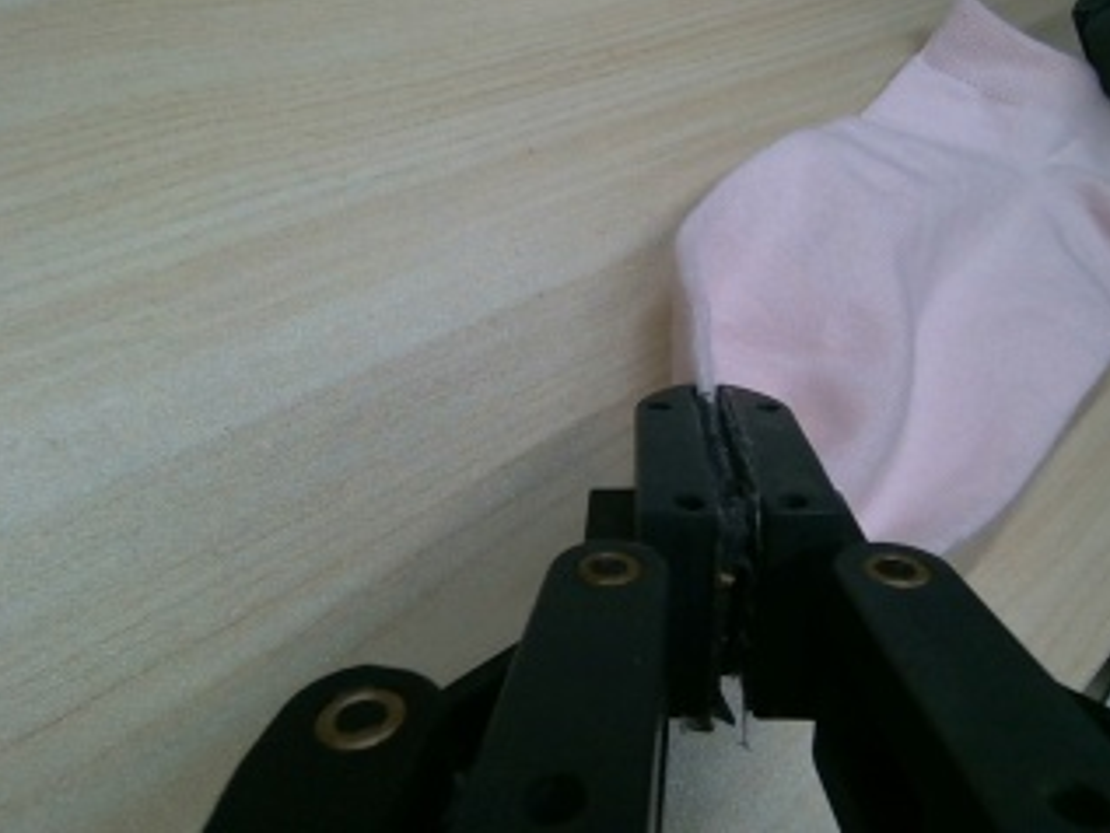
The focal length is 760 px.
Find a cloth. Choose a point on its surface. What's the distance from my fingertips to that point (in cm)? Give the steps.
Where the fingertips would meet: at (705, 463), depth ≈ 11.4 cm
Cloth: at (933, 260), depth ≈ 15.2 cm
Forward = object depth − fingertip depth = 15.2 − 11.4 = 3.8 cm
Right of the fingertips ≈ 4.9 cm
Down from the fingertips ≈ -3.8 cm
Distance = √(forward² + right² + down²) = √(3.8² + 4.9² + (-3.8)²) = 7.3 cm
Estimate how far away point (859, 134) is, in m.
0.16
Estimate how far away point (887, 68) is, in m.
0.19
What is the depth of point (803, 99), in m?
0.17
